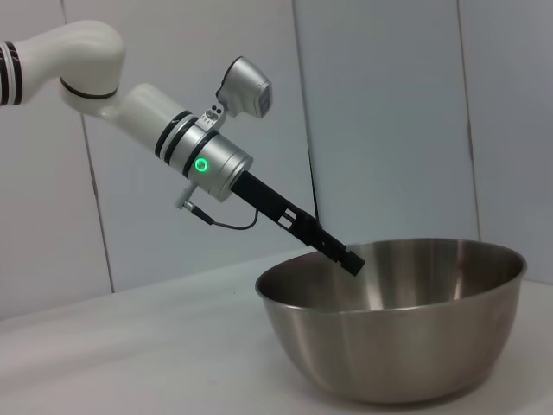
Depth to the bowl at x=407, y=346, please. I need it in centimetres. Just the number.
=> 36.1
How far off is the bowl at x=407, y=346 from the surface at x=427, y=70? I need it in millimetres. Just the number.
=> 499
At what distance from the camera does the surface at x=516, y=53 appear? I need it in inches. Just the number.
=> 24.4
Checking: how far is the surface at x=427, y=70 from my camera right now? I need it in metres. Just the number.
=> 0.749
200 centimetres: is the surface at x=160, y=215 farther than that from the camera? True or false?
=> False.
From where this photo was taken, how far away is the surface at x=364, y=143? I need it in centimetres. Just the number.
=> 89.9
